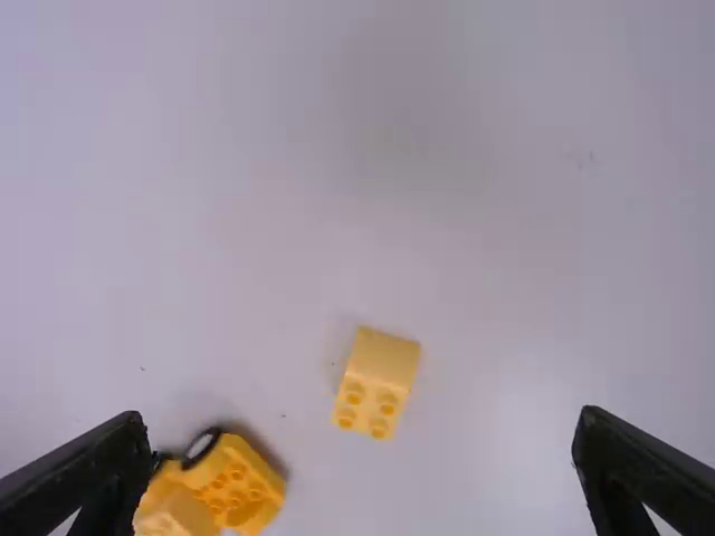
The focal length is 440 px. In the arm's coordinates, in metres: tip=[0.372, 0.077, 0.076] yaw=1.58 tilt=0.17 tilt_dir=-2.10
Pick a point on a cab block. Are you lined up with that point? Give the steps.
Cab block: pixel (182, 513)
Going straight down, the gripper lands at: (398, 260)
Gap right in the image ~ -0.114 m
Gap up in the image ~ -0.143 m
Image right, in the arm's axes = (cos(yaw), sin(yaw)) = (cos(1.58), sin(1.58)) = (-0.009, 1.000)
Image up, in the arm's axes = (-sin(yaw), cos(yaw)) = (-1.000, -0.009)
Move = gap right * image right + gap up * image up = -0.114 * (-0.009, 1.000) + (-0.143) * (-1.000, -0.009) = (0.144, -0.113) m
New position = tip + move = (0.372, 0.077) + (0.144, -0.113) = (0.516, -0.036) m
Length of the move = sqrt(0.144**2 + (-0.113)**2) = 0.183 m
Lined up (within 0.02 m)? 0.183 >= 0.02, so no
